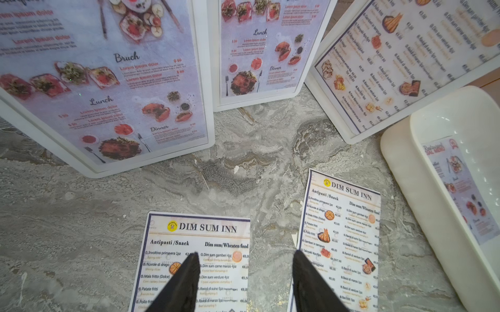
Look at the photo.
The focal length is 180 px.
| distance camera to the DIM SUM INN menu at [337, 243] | 27.0 cm |
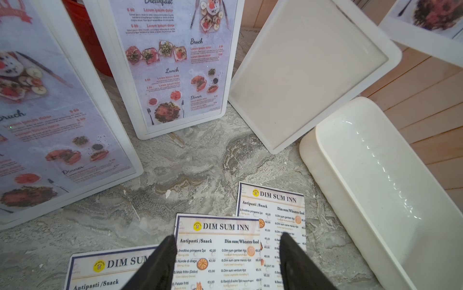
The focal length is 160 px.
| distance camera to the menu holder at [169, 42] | 19.0 cm |
